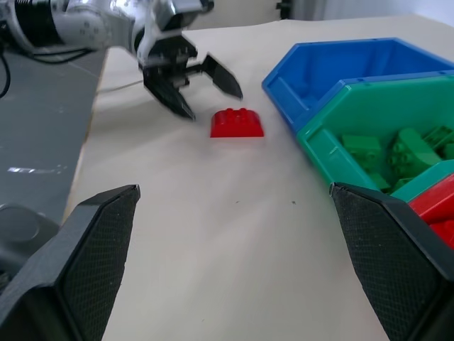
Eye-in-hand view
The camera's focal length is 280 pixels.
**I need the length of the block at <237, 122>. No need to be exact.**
Somewhere around 58 mm.

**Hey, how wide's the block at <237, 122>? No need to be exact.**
Looks like 32 mm.

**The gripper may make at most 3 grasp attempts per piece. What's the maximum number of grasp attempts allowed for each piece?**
3 attempts.

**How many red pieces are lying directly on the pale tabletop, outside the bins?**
Just one.

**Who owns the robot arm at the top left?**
The photo can't tell me that.

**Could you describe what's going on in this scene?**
A robot arm with a dark gripper reaches in from the top left, near a red piece lying on a pale tabletop. On the right are colourful bins, with green pieces inside the green one. Two dark gripper fingers frame the view at the lower left and lower right.

